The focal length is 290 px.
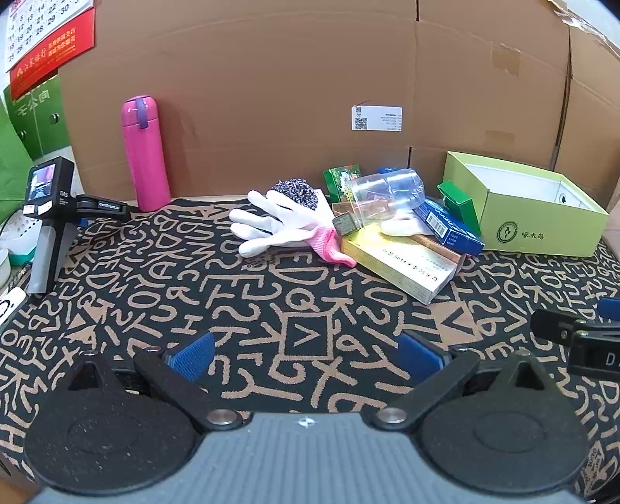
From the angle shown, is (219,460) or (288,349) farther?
(288,349)

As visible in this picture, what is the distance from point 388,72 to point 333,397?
0.423 metres

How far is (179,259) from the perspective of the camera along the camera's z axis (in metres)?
0.329

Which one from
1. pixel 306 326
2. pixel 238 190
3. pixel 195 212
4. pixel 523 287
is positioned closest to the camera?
pixel 306 326

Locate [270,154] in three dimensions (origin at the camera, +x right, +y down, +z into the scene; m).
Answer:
(-0.056, -0.175, 0.442)

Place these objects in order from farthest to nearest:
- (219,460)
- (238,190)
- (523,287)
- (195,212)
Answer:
(238,190) → (195,212) → (523,287) → (219,460)

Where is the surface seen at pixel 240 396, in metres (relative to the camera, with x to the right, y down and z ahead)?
(-0.048, 0.098, 0.192)

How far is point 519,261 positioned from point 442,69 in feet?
1.006

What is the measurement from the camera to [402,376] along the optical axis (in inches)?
7.96

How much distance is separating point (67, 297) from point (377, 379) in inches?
14.27

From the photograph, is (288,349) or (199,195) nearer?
(288,349)

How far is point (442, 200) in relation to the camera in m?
0.429

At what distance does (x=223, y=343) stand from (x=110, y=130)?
18.40 inches

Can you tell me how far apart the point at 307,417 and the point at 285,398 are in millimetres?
146

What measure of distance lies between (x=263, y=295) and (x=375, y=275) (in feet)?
0.397

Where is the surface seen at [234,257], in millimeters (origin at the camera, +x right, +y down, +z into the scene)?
(-83, -6, 332)

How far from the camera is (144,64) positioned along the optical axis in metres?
0.338

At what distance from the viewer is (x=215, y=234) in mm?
373

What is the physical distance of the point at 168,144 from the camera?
1.411 feet

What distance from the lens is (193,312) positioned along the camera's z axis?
0.261m

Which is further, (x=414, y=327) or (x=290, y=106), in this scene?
(x=290, y=106)

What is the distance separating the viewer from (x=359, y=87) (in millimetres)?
367

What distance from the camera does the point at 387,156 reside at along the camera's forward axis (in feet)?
1.417
